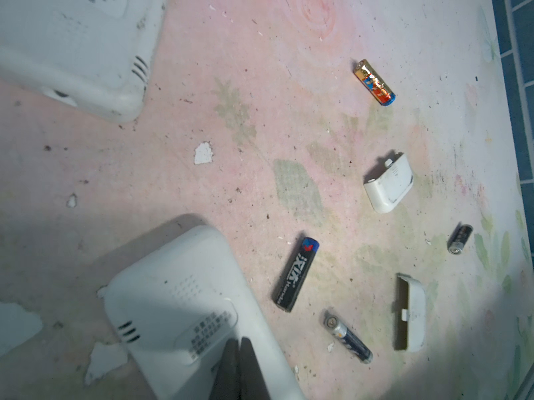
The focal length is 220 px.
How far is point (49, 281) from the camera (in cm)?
8.4
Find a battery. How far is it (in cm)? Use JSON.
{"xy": [364, 71], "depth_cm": 17.5}
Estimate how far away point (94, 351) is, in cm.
8.9
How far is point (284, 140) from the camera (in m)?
0.14
